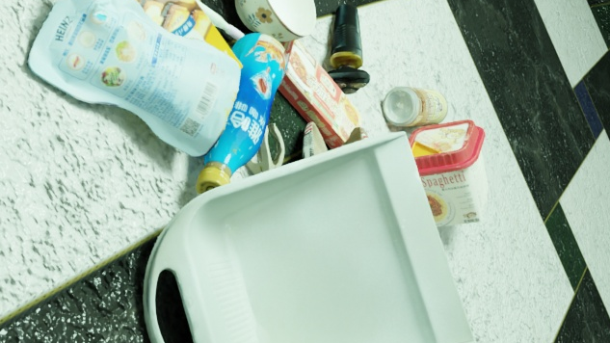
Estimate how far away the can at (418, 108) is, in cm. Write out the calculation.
Opposite edges: (382, 112), (447, 102)
Real size across the view ≈ 9.8 cm
Size in the image = sqrt((447 - 382)^2 + (112 - 102)^2) = 66 px
Focal length ≈ 880 px
Depth = focal length * real size / size in the image = 880 * 9.8 / 66 = 130.7 cm
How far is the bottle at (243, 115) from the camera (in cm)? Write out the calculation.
Opposite edges: (263, 33), (223, 185)
Real size across the view ≈ 16.2 cm
Size in the image = sqrt((263 - 223)^2 + (185 - 33)^2) = 157 px
Depth = focal length * real size / size in the image = 880 * 16.2 / 157 = 90.8 cm
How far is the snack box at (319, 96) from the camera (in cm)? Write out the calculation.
Opposite edges: (289, 50), (359, 127)
Real size across the view ≈ 13.0 cm
Size in the image = sqrt((359 - 289)^2 + (127 - 50)^2) = 104 px
Depth = focal length * real size / size in the image = 880 * 13.0 / 104 = 110.0 cm
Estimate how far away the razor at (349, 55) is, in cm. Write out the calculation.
Opposite edges: (338, 7), (354, 93)
Real size across the view ≈ 12.0 cm
Size in the image = sqrt((354 - 338)^2 + (93 - 7)^2) = 87 px
Depth = focal length * real size / size in the image = 880 * 12.0 / 87 = 121.4 cm
